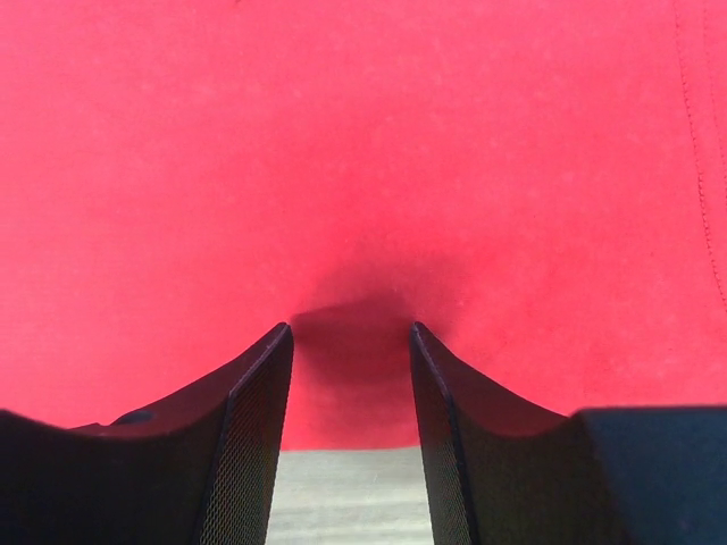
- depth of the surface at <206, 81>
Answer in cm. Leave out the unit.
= 13.3
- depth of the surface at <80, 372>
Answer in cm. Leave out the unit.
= 16.9
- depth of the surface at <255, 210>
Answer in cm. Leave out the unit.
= 14.3
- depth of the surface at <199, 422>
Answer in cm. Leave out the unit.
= 7.2
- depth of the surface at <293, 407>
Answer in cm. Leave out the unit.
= 16.3
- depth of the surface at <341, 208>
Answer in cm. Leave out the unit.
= 14.0
